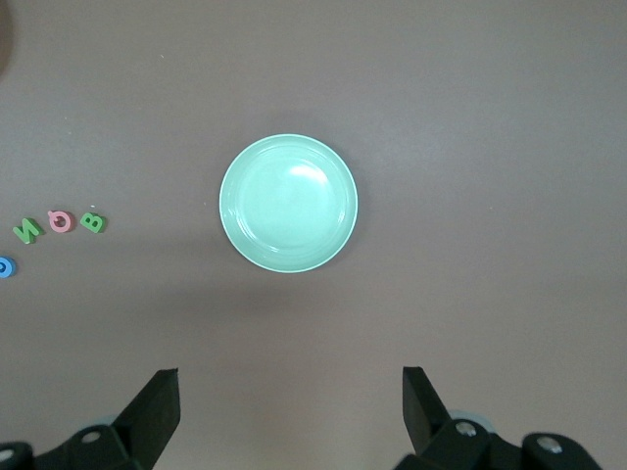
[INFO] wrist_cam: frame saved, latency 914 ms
**From the camera's point of view, is the green plate seen at (288, 203) more than 0.26 m away? Write 1 for yes and 0 for no.**
1

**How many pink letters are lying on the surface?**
There is one pink letter.

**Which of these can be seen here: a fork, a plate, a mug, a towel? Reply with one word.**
Plate

**How far apart are the point at (588, 433) and the green plate seen at (288, 203) in real space, point to point, in m?**
0.602 m

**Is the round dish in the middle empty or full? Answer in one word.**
Empty

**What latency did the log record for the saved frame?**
914 ms

